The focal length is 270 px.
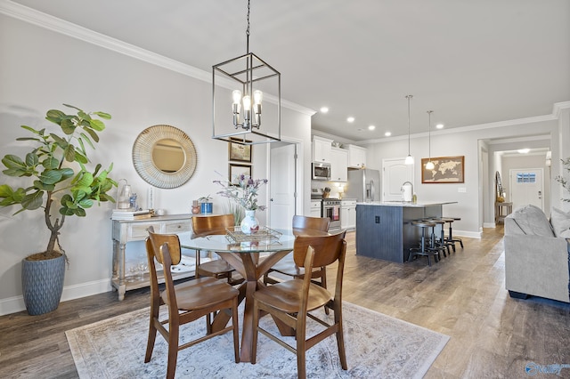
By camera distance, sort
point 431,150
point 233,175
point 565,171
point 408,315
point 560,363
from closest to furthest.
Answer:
point 560,363
point 408,315
point 233,175
point 565,171
point 431,150

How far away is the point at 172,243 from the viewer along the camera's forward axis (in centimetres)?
153

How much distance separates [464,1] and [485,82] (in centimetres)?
217

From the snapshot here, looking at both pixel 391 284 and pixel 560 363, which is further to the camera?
pixel 391 284

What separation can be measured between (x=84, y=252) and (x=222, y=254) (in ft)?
5.69

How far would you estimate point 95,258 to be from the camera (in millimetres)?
2896

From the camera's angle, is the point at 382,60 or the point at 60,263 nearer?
the point at 60,263

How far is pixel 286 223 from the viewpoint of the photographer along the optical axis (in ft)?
16.8

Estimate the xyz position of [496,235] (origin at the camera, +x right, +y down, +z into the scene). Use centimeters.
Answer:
(529, 115, 681)

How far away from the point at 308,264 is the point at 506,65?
3.84 meters

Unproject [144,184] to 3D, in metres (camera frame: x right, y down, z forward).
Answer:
(-1.66, -0.06, 3.22)

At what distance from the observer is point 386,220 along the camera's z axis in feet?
14.4

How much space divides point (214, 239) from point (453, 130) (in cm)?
695

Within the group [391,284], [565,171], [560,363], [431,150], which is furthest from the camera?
[431,150]

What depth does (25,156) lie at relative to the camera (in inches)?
99.2

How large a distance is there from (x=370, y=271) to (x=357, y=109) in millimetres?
3140

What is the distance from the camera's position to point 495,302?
2709 millimetres

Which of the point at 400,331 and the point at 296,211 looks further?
the point at 296,211

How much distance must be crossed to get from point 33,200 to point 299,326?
2.38 metres

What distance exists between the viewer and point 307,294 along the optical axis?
1467 mm

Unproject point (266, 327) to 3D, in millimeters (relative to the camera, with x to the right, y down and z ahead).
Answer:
(-148, 1120, 2201)

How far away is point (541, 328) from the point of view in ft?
7.17

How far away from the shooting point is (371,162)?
8375mm
